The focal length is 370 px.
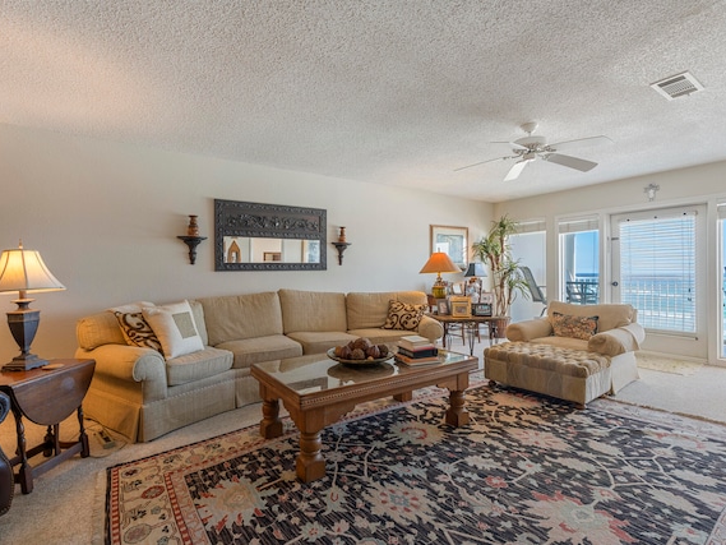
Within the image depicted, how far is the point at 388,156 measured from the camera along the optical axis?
4.05 meters

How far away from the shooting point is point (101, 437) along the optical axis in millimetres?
2532

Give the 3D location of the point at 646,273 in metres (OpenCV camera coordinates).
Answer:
(3.92, 0.02, 5.15)

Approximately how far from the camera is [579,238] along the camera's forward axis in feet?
19.1

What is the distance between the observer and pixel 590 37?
200 cm

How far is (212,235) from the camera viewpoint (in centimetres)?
400

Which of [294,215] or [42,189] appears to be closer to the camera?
[42,189]

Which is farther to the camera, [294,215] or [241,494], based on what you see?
[294,215]

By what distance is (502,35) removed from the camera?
1955 millimetres

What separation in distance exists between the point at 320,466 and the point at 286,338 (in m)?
1.83

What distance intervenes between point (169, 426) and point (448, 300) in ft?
10.0

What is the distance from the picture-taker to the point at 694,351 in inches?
185

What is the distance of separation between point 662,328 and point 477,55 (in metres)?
4.87

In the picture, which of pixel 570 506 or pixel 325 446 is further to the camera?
pixel 325 446

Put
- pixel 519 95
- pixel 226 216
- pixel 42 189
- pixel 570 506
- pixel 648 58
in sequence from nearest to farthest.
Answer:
pixel 570 506 < pixel 648 58 < pixel 519 95 < pixel 42 189 < pixel 226 216

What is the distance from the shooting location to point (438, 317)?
4190 millimetres

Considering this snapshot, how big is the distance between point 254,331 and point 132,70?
8.07ft

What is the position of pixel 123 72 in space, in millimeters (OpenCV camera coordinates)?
(-1498, -1249, 2247)

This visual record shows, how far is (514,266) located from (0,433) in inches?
254

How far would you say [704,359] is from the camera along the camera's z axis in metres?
4.61

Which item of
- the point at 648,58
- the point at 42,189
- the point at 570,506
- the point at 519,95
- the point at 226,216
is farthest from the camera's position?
the point at 226,216

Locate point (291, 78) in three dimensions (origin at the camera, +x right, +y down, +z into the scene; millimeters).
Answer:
(-471, -1271, 2383)

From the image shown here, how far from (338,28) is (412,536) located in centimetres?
245
